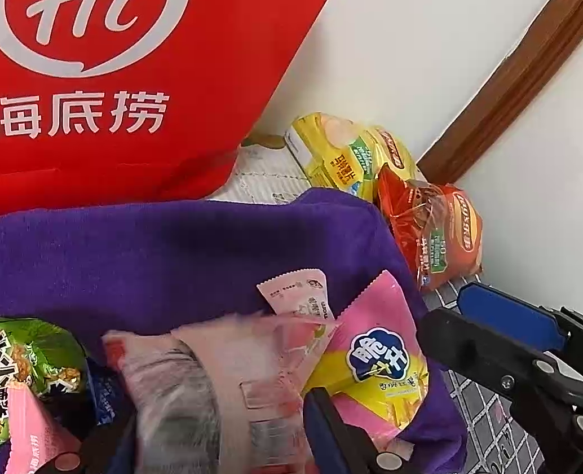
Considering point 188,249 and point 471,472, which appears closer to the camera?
point 188,249

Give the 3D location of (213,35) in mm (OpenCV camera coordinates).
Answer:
(-31, -97, 142)

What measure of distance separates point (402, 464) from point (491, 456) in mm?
306

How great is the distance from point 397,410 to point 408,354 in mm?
34

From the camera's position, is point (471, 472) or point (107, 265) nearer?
point (107, 265)

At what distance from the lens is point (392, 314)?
8.12 inches

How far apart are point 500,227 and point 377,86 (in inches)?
13.32

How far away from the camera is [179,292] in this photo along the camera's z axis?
20.0 cm

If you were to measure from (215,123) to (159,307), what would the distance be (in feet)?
0.373

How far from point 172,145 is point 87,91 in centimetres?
6.5

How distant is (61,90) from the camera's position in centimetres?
12.5

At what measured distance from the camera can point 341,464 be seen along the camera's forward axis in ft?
0.238

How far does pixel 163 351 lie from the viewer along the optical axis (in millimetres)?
96

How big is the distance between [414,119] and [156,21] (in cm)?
46.0

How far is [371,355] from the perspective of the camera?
0.606ft

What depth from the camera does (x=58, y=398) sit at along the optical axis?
0.101 metres

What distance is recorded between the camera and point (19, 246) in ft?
0.475

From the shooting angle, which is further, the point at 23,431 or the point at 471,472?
the point at 471,472

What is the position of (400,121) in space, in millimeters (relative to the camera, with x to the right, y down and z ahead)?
(167, -177, 487)

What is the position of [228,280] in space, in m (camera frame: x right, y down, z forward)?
(-0.041, 0.028, 0.221)

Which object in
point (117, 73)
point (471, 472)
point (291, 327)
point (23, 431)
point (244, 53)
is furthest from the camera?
point (471, 472)

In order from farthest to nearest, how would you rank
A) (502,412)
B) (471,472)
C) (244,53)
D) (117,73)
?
1. (502,412)
2. (471,472)
3. (244,53)
4. (117,73)

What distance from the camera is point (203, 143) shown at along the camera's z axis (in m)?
0.201
